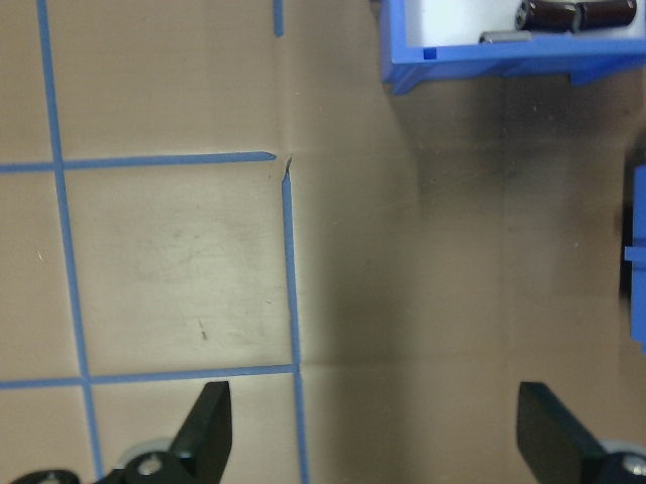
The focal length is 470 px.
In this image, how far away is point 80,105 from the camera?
484 mm

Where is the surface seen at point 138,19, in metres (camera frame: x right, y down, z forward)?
(-0.192, -0.227, 0.474)

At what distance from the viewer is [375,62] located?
1.592 feet

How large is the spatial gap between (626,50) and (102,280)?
0.534m

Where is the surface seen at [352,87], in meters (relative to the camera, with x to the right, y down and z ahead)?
(0.027, -0.162, 0.488)

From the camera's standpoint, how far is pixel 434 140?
1.628 feet

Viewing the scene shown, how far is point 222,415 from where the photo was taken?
133 mm

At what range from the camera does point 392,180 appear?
0.501 meters

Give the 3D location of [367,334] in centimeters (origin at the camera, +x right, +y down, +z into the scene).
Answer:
(4.5, 10.3, 52.1)

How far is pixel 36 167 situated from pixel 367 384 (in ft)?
1.403

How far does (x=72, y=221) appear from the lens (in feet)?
1.636

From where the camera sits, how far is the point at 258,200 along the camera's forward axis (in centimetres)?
50.0

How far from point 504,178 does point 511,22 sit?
0.519 feet

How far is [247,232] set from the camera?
0.504 meters

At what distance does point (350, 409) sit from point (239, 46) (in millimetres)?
413

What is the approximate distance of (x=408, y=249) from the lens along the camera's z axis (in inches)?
20.10

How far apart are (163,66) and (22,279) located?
0.276 m

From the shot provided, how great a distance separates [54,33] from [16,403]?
40.5 centimetres
